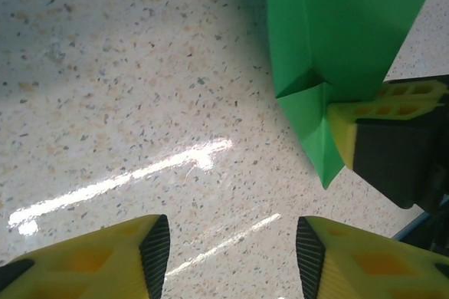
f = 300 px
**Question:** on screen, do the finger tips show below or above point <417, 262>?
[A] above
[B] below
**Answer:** [A]

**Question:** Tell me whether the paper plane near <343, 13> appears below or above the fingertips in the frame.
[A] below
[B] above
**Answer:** [B]

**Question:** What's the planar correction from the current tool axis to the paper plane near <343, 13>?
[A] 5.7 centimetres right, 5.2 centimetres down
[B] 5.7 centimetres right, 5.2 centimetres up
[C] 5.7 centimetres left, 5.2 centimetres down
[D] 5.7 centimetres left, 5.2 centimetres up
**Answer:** [B]

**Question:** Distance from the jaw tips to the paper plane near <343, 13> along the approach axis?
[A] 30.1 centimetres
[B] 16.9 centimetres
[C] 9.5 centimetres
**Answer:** [C]

